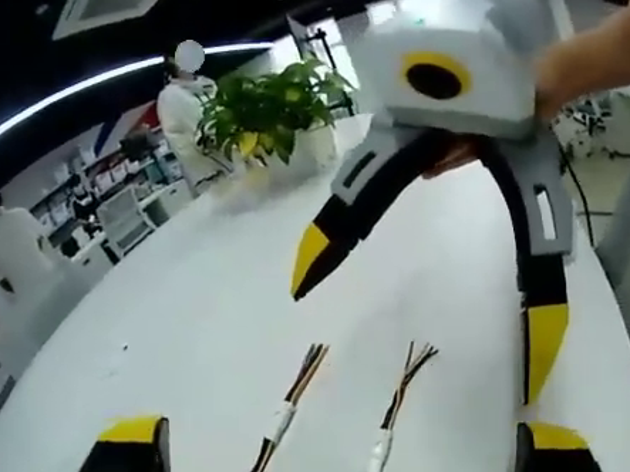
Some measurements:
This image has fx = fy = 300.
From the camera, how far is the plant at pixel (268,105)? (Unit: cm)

63.4 cm

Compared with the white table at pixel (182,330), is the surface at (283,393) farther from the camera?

no

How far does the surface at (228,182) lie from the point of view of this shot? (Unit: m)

0.765 m

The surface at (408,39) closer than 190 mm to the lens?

yes

